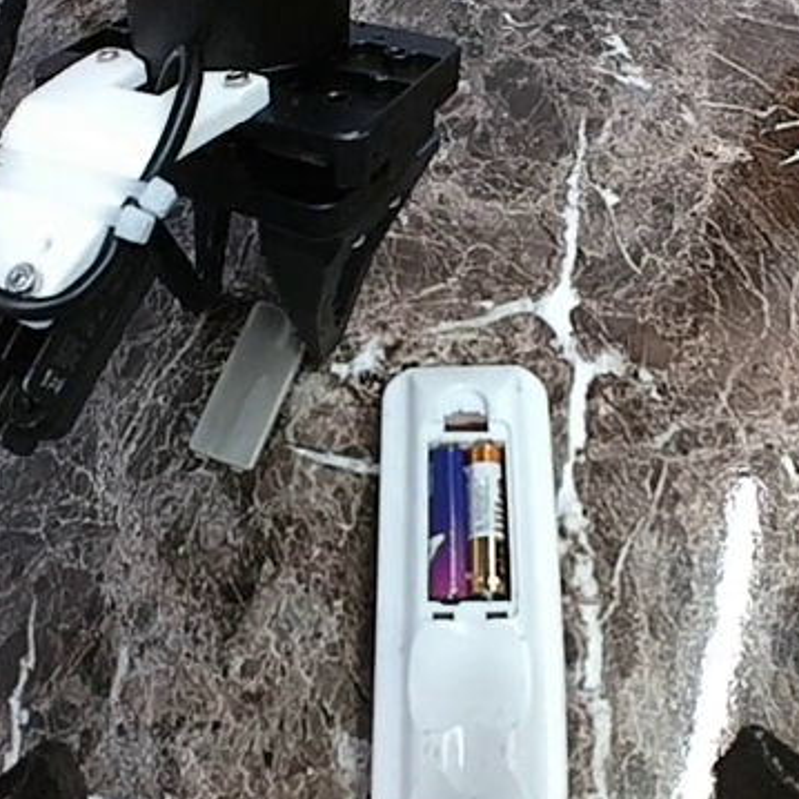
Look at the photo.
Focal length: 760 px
Moving left or right — which one takes the gripper toward the batteries?
Options: left | right
Answer: right
To avoid the remote control, does the gripper go right or left?
Options: right | left
Answer: left
If the gripper moves 0.06 m straight forward, do its fingertips undershoot the position level with the batteries?
Options: Yes | No
Answer: Yes
